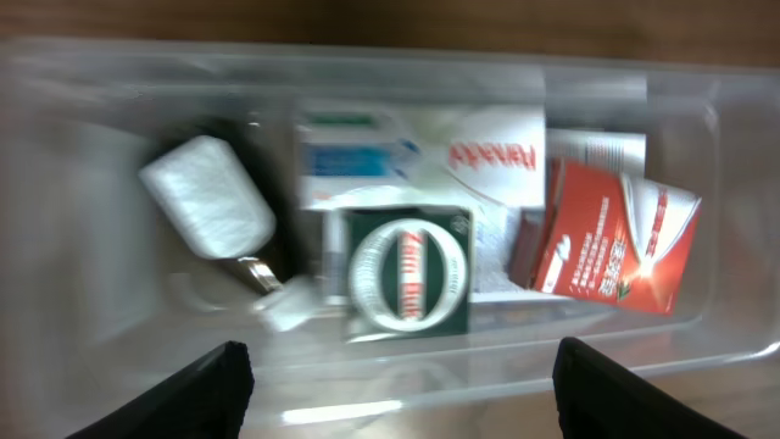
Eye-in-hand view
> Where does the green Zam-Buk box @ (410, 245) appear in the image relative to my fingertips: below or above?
Above
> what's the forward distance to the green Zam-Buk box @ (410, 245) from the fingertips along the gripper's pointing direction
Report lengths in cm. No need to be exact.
10
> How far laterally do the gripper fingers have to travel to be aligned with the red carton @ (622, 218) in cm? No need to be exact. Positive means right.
+12
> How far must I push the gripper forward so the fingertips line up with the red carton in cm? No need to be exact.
11
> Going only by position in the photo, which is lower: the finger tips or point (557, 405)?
Point (557, 405)
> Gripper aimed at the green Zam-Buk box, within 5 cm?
Yes
